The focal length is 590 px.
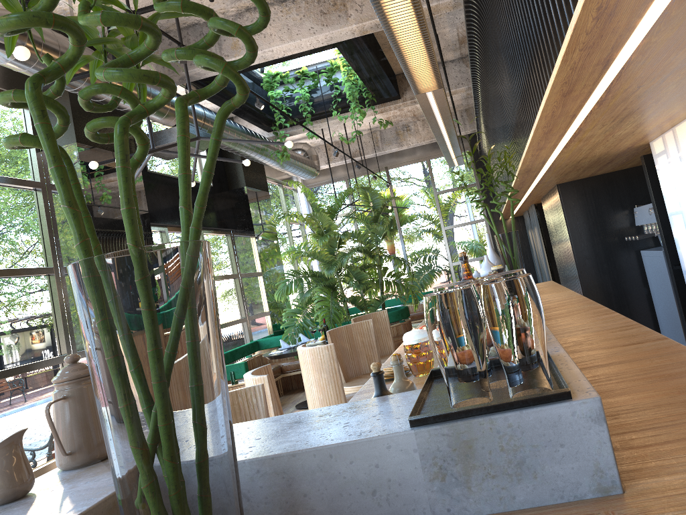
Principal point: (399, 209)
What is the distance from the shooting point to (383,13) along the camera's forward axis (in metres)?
2.00

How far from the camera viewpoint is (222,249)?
923 centimetres

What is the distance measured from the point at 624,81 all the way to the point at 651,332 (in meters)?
1.03

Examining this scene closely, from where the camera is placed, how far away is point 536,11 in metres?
2.50

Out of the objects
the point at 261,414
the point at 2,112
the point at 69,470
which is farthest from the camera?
the point at 2,112

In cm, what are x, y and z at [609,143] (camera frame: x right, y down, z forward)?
(152, -48, 432)

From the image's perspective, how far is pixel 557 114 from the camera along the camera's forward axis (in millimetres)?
2852

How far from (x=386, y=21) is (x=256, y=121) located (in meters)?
7.15

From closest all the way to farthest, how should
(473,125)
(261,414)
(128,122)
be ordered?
(128,122), (261,414), (473,125)

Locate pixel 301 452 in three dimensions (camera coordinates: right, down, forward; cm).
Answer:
(-17, 41, 101)

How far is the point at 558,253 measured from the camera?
8170 mm

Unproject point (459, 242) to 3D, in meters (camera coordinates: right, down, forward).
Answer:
(1.33, 0.72, 13.26)

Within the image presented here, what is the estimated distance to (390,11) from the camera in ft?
6.55

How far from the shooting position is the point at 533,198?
8.24 m

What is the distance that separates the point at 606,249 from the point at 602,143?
2.80m

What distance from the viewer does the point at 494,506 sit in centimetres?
96

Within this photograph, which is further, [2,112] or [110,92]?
[2,112]

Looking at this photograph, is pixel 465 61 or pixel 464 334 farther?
pixel 465 61

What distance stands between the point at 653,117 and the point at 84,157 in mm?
5034

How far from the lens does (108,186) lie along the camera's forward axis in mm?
5993

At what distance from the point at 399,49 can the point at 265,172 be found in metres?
9.67

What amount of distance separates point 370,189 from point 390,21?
8.06 meters
